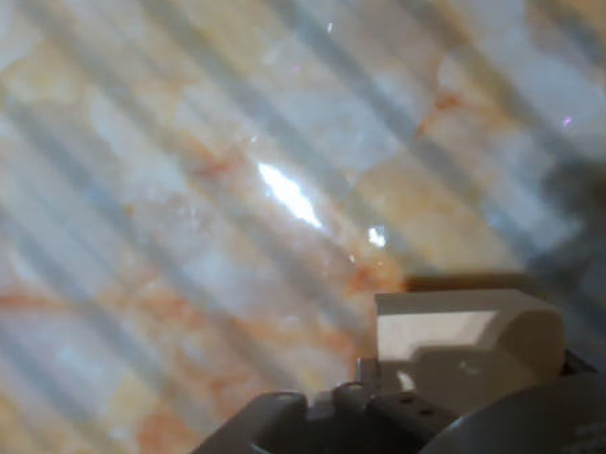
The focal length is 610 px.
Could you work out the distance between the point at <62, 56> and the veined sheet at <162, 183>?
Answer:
I'd say 8.1 centimeters.
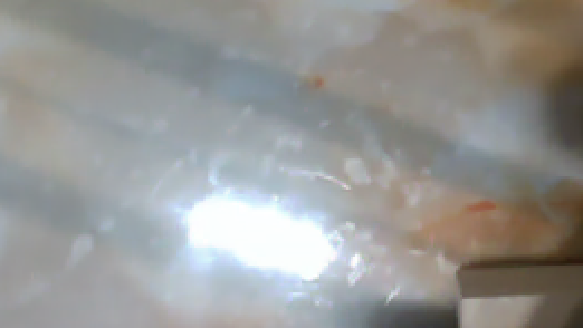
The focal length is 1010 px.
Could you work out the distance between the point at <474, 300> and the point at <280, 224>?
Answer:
I'd say 9.2 centimeters.
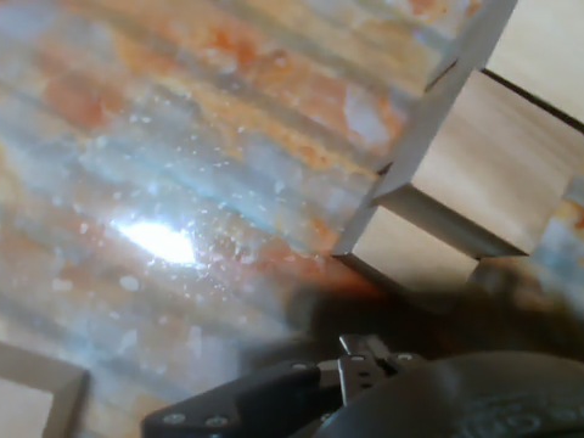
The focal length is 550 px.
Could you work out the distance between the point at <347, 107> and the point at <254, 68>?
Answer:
I'd say 6.4 centimeters.
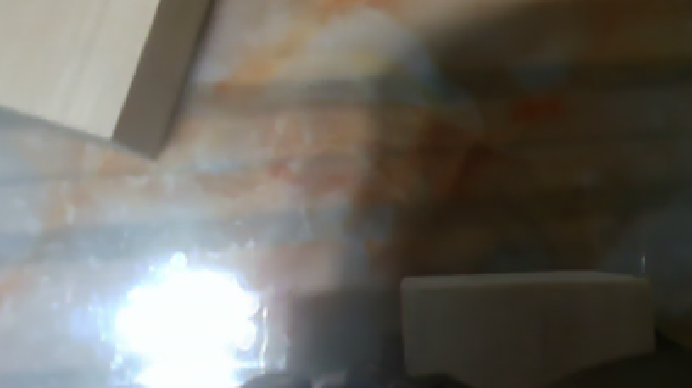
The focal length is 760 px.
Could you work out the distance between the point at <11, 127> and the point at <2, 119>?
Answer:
I'd say 0.4 centimeters.
